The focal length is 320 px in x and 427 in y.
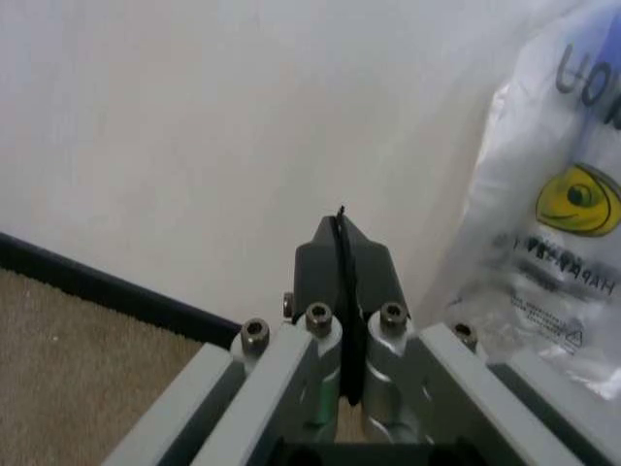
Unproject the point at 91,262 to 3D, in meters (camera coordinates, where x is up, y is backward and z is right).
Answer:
(-0.031, -0.484, -0.338)

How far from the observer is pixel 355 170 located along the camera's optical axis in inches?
15.51

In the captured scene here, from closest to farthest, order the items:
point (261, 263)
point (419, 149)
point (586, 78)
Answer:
point (586, 78) < point (419, 149) < point (261, 263)

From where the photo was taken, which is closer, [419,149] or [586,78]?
[586,78]

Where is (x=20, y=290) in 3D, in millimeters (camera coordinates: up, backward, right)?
(-63, -481, -447)

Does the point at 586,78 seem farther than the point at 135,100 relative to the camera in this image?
No

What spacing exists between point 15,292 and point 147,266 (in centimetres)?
20.7

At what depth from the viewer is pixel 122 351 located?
1.542 ft

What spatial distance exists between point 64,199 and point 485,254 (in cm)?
56.2

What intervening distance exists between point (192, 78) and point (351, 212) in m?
0.230

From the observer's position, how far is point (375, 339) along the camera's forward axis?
8.8 cm

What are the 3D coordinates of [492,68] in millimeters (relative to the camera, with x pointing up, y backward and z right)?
(137, -339, 199)

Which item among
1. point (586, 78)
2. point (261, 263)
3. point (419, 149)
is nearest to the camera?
point (586, 78)

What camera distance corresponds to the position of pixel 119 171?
42.0 cm

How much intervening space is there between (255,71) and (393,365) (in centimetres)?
33.1

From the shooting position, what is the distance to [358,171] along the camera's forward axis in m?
0.394

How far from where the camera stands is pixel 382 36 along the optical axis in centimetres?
33.5

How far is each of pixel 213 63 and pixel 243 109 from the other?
0.049 metres

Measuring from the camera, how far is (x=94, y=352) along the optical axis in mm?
455

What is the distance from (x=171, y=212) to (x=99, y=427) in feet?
0.736

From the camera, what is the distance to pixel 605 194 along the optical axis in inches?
14.10

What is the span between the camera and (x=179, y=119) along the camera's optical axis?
0.387 meters

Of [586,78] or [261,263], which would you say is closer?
[586,78]
